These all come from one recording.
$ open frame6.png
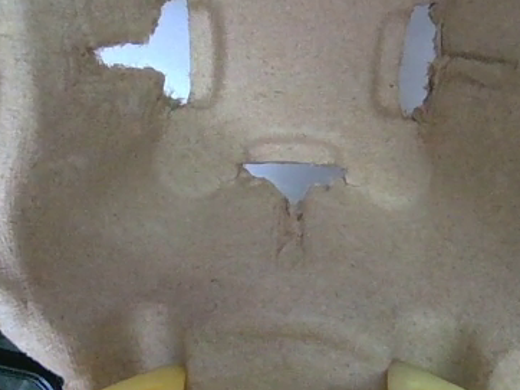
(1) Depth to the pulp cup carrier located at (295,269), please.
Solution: Maybe 92 mm.
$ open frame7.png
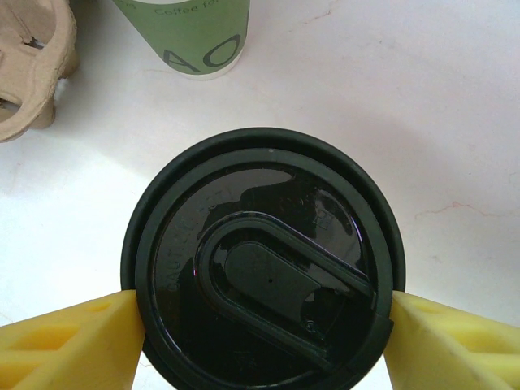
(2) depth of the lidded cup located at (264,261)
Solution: 88 mm.
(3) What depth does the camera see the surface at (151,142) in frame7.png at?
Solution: Around 222 mm.
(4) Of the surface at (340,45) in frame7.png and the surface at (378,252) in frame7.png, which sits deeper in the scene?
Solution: Farther: the surface at (340,45) in frame7.png
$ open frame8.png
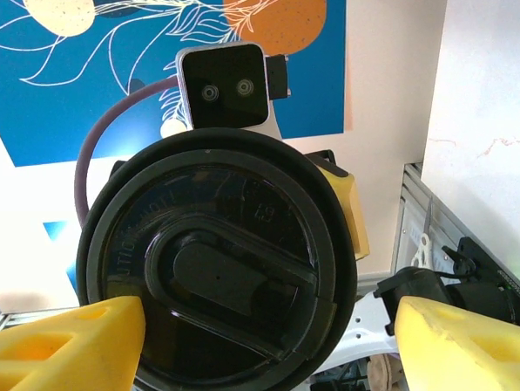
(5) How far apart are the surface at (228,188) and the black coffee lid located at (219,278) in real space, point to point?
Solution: Looks like 24 mm.
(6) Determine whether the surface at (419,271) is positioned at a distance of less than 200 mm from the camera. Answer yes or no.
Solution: No
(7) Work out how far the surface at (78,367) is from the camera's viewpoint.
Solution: 65 mm.
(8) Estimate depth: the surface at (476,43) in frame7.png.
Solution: I'd say 229 mm.
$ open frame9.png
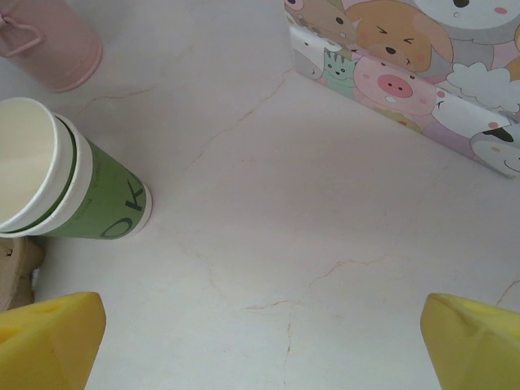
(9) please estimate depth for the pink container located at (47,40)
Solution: Around 321 mm.
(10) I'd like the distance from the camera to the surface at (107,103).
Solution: It's 360 mm away.
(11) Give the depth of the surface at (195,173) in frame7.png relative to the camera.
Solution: 95 mm, roughly.
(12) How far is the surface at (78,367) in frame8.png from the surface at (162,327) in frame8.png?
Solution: Roughly 30 mm.
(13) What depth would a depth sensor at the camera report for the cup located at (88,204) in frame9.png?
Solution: 223 mm, roughly.
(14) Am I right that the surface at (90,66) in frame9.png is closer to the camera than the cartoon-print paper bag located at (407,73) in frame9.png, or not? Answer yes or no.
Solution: No
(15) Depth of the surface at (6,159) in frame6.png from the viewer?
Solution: Close to 79 mm.
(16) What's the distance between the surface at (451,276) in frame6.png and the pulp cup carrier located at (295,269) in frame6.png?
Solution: Looks like 25 mm.
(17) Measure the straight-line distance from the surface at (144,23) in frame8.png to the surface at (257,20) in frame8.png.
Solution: That's roughly 177 mm.
